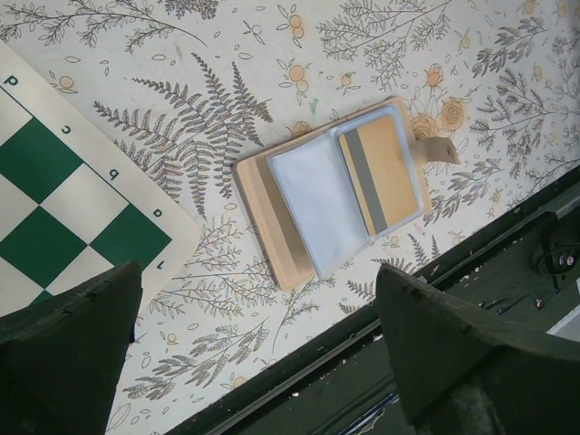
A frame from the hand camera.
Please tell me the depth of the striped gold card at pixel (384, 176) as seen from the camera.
12.7 in

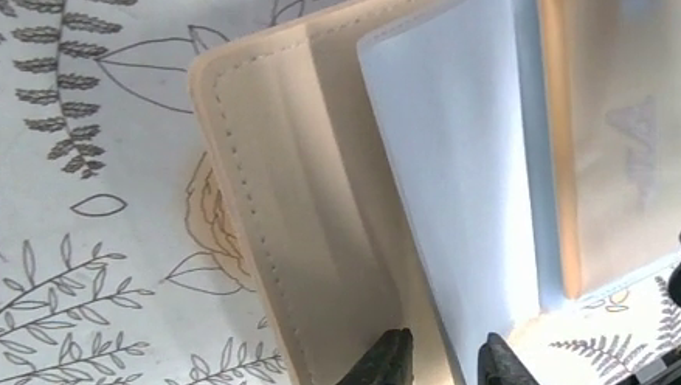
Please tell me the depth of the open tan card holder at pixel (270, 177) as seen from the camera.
5.1 in

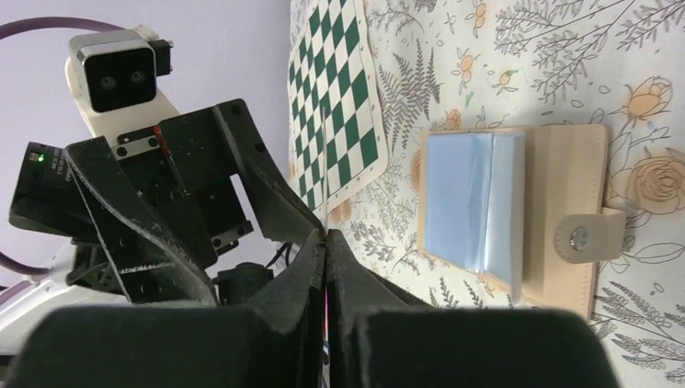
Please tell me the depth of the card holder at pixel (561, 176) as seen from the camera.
8.6 in

